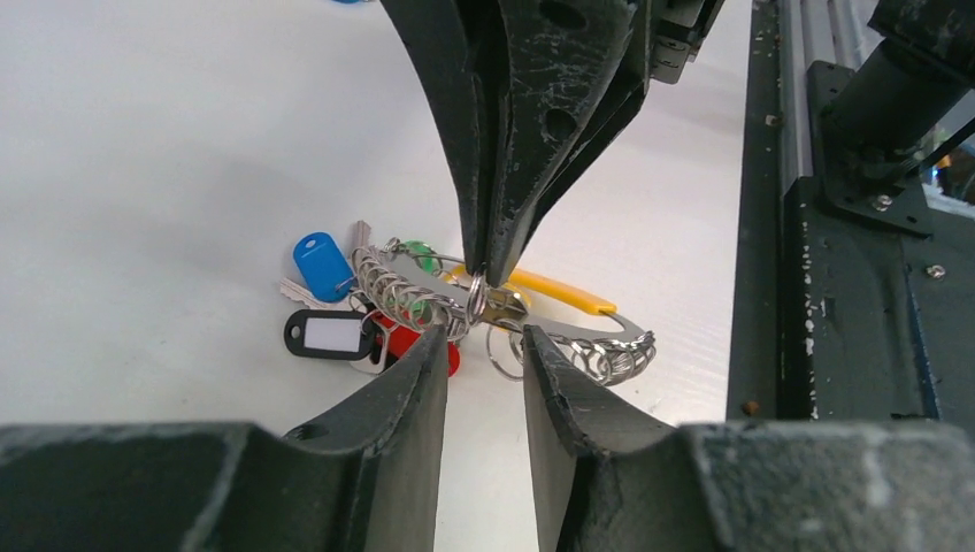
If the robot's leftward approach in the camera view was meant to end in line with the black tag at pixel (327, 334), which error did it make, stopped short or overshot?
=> stopped short
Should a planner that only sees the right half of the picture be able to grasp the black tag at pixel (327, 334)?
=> no
